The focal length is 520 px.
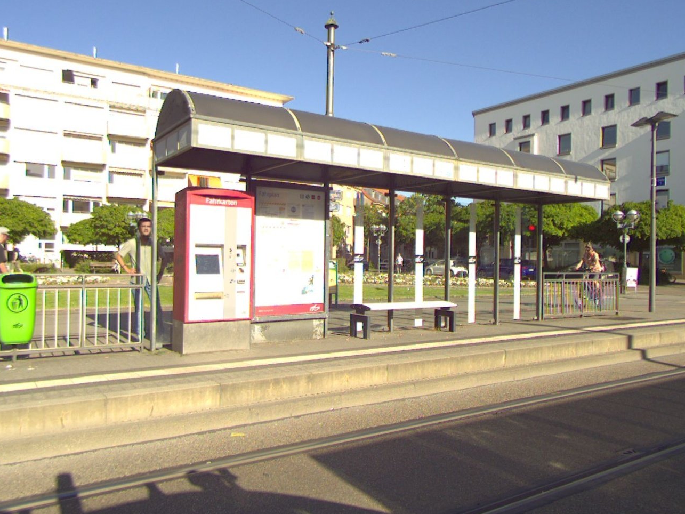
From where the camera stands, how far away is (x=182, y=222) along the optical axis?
6.03m

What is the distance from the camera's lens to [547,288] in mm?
24308

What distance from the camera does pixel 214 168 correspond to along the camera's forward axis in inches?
269

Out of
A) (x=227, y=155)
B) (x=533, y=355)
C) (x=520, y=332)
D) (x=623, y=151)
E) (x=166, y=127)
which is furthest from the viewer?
(x=623, y=151)

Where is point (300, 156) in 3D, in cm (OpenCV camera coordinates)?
(-49, -112, 603)

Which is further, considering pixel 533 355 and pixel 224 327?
pixel 533 355

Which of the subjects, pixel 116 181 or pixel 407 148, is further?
pixel 116 181

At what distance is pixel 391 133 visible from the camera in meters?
6.99

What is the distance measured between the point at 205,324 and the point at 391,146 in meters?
3.22

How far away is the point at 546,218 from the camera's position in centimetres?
4178

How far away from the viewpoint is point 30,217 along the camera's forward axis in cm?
2900

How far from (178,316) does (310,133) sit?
2606mm

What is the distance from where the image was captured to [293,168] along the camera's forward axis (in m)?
7.57

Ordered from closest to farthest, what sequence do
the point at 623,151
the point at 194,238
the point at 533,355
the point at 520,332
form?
1. the point at 194,238
2. the point at 533,355
3. the point at 520,332
4. the point at 623,151

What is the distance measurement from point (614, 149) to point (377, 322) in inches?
1895

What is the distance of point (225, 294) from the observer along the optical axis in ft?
21.0

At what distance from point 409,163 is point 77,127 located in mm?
46369

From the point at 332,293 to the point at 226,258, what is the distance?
11.5m

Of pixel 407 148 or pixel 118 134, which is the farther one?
pixel 118 134

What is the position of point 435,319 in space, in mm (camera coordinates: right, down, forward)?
(1541, 1014, 9061)

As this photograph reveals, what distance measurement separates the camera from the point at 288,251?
7.48 metres

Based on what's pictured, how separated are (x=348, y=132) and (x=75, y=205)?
173ft

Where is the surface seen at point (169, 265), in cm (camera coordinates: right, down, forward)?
(-209, 10, 616)
